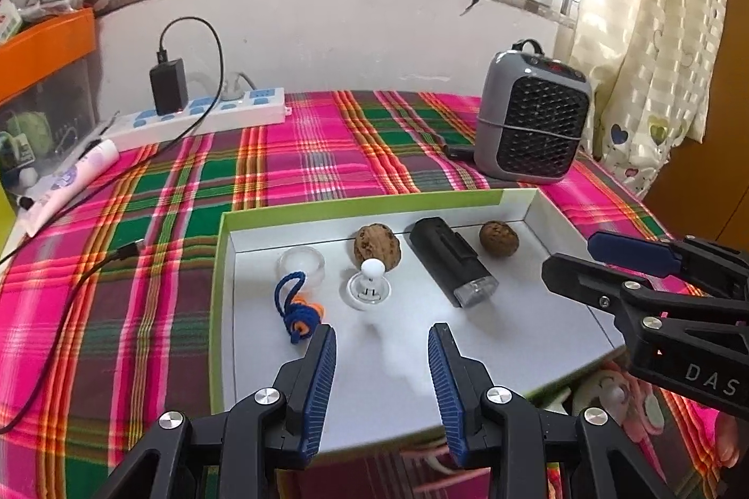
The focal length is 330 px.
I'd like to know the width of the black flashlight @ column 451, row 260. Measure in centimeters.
Side to side, the width of the black flashlight @ column 451, row 260 is about 3.2 centimeters.
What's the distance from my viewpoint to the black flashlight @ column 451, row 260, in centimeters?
The camera is separated from the black flashlight @ column 451, row 260 by 19.7 centimeters.
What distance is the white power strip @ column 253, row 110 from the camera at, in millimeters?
The white power strip @ column 253, row 110 sits 342 millimeters from the camera.
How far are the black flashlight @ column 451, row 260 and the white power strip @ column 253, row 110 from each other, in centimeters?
The vector from the black flashlight @ column 451, row 260 to the white power strip @ column 253, row 110 has a length of 29.6 centimeters.
